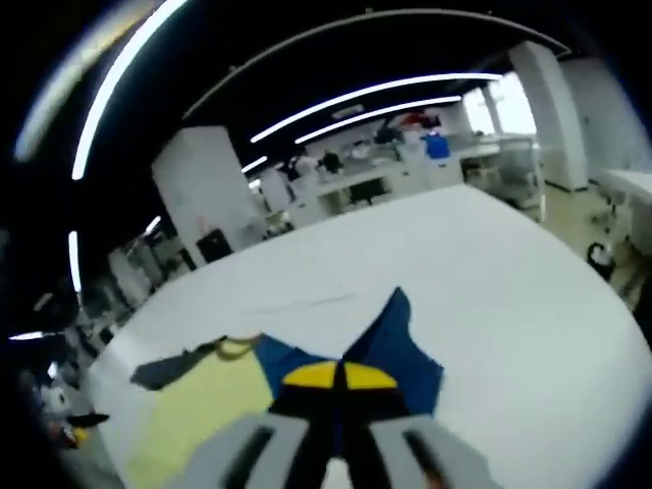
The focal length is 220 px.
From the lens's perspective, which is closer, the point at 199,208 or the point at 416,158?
the point at 416,158

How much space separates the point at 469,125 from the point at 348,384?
7.343 metres

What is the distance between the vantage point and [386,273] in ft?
1.396

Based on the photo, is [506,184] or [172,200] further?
[172,200]

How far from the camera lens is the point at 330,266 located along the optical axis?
0.552 metres

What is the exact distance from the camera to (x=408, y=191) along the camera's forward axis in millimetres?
2063

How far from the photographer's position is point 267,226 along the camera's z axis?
303.0 centimetres

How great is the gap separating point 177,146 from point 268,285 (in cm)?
302.1

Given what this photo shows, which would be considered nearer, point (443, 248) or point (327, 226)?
point (443, 248)

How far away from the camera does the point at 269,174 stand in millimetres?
2278

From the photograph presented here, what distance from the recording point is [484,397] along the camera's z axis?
14.6 cm

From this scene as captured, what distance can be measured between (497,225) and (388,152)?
5634mm

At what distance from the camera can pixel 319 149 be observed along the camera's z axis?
19.474 ft

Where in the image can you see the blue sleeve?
(397, 351)

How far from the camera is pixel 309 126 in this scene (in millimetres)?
5330

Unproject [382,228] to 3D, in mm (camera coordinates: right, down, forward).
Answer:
(144, -107, 647)

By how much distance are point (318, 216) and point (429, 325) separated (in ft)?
7.251

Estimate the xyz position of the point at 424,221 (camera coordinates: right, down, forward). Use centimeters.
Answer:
(25.9, -12.2, 58.3)
